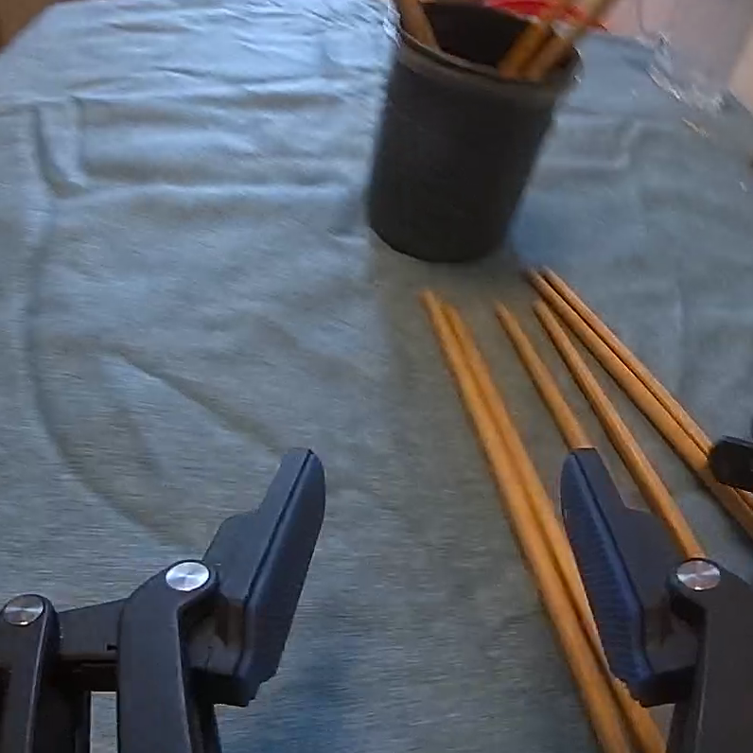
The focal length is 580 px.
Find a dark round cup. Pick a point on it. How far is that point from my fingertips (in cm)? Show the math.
Where the fingertips would meet: pixel (442, 464), depth ≈ 13.1 cm
Dark round cup: pixel (461, 132), depth ≈ 21.7 cm
Ahead = object depth − fingertip depth = 21.7 − 13.1 = 8.6 cm
Right of the fingertips ≈ 0.7 cm
Down from the fingertips ≈ -10.4 cm
Total distance = √(ahead² + right² + down²) = √(8.6² + 0.7² + (-10.4)²) = 13.5 cm
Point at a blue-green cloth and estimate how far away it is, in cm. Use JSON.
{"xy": [125, 282], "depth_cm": 22.3}
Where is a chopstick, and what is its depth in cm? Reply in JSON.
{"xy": [592, 683], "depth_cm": 14.9}
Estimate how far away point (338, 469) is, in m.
0.19
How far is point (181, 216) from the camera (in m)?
0.26
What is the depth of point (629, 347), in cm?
25.7
